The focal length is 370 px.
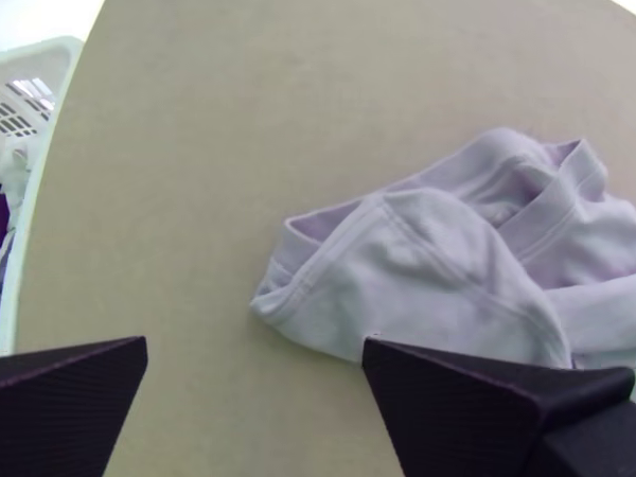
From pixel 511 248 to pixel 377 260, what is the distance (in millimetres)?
85

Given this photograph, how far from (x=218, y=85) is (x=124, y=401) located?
0.205 meters

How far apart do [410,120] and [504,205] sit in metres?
0.076

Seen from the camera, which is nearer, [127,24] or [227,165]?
[227,165]

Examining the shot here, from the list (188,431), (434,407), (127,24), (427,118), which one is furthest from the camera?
(127,24)

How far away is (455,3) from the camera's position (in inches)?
9.22

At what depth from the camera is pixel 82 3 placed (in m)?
0.369

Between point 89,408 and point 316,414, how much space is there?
14.6cm

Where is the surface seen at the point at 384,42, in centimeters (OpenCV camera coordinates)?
(5.1, -13.5, 22.6)

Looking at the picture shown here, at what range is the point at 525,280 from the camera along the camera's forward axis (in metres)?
0.164

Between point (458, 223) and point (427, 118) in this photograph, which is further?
point (427, 118)

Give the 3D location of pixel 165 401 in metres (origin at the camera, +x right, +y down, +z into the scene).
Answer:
(-0.088, 0.097, 0.188)

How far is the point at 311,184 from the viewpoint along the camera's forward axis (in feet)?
0.686

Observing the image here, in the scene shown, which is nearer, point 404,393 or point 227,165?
point 404,393

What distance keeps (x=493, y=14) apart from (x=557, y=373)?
289 millimetres

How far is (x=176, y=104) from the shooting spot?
0.726ft

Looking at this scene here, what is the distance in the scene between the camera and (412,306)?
0.169 metres

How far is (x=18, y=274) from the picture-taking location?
0.670ft

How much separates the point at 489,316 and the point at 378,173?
100 millimetres

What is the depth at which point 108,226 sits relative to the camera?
0.682ft

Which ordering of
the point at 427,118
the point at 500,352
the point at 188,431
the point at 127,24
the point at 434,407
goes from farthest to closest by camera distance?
the point at 127,24
the point at 427,118
the point at 188,431
the point at 500,352
the point at 434,407

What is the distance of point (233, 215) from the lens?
0.207 meters

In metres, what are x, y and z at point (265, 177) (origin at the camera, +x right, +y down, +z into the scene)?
(-0.030, -0.036, 0.211)
